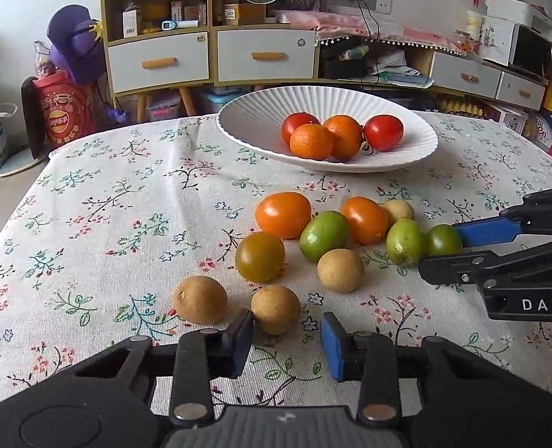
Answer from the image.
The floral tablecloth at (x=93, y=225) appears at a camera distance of 225 millimetres.
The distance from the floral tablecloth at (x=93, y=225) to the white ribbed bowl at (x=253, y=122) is 179 millimetres.
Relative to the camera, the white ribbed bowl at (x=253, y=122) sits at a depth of 309 millimetres.
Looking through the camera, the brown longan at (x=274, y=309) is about 146 millimetres away.
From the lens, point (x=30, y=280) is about 178 millimetres away.
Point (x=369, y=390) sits 66 millimetres from the camera.
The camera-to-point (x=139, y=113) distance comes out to 1101 millimetres.
